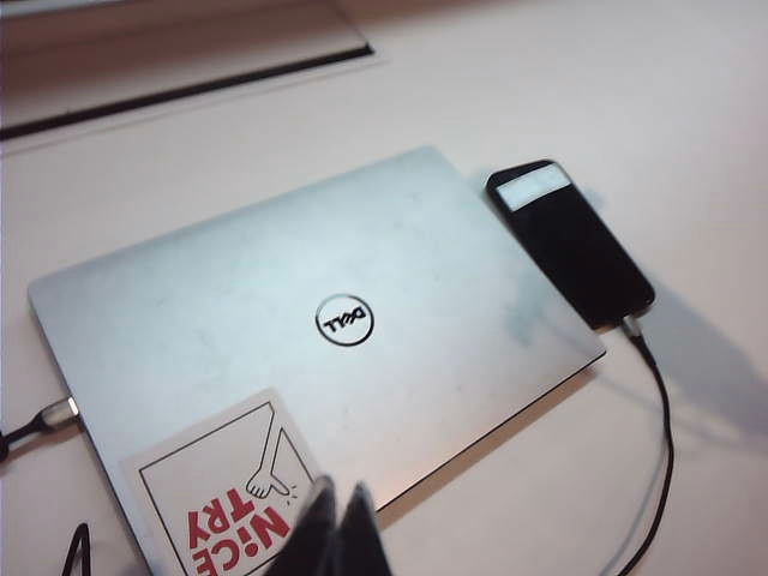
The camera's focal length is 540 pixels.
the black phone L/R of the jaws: Right
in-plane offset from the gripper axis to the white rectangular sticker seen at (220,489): 0.087m left, then 0.160m down
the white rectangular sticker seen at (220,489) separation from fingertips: 0.231m
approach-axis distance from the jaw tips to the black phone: 0.374m
